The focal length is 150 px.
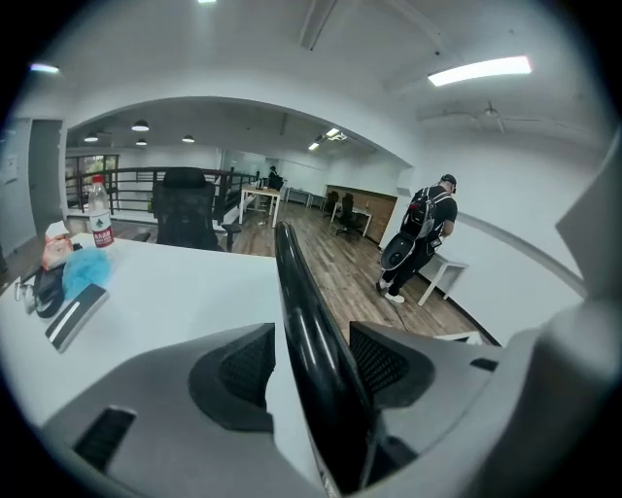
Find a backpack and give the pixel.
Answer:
(424, 233)

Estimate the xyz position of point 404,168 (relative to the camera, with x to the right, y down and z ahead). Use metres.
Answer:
(2.192, -1.980, 2.945)

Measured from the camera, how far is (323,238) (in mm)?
3498

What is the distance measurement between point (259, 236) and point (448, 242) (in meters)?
3.650

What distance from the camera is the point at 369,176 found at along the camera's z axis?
449.8 centimetres

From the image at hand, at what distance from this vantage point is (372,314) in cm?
150.7

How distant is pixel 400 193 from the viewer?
3.191 metres

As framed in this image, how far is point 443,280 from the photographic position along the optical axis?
228.0cm

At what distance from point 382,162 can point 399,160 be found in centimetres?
149.1

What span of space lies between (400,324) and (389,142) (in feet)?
10.468

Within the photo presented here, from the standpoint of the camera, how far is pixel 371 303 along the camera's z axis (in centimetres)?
167.8

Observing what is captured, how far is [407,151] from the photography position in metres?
2.505

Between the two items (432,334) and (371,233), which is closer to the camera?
(432,334)

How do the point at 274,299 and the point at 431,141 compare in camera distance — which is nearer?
the point at 274,299

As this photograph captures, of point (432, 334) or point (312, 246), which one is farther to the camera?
point (312, 246)

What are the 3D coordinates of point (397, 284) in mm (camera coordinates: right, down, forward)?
(1109, 451, 1785)

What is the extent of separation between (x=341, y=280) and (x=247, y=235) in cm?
184.3

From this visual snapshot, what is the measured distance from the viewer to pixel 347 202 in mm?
3900
